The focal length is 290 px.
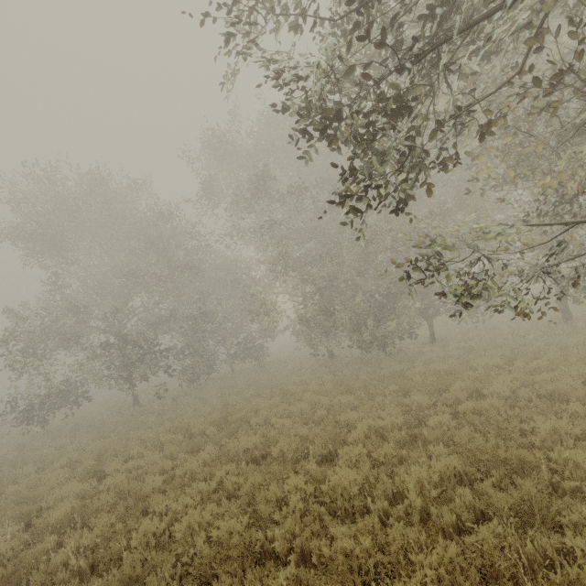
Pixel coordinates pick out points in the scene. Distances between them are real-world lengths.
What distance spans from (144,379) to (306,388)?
28.8 feet

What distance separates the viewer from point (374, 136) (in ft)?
13.2

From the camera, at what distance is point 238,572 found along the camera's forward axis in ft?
13.1

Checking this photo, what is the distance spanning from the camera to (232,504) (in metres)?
5.29

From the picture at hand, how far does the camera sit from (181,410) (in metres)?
16.0

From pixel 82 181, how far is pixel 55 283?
6565 mm

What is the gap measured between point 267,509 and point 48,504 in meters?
6.70

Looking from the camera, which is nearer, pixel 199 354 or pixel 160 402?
pixel 160 402

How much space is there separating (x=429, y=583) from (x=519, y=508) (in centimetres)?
192

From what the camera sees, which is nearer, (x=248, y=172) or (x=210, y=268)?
(x=248, y=172)

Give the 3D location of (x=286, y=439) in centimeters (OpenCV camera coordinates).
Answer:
(-18, 373, 749)

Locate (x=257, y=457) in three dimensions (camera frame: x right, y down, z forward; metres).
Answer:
(-0.95, 4.41, 7.87)

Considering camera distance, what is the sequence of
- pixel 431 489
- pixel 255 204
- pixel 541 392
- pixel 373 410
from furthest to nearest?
pixel 255 204, pixel 373 410, pixel 541 392, pixel 431 489

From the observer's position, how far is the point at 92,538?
17.8 ft

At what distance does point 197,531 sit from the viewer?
4.91 metres

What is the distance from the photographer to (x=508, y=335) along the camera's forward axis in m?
14.5

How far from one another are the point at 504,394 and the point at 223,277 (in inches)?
770

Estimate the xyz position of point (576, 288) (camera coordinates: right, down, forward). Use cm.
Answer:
(916, -13, 947)

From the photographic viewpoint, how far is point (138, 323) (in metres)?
17.2

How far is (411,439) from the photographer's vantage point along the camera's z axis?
713cm

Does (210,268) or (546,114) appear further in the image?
(210,268)

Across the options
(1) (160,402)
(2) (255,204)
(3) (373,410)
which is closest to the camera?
(3) (373,410)
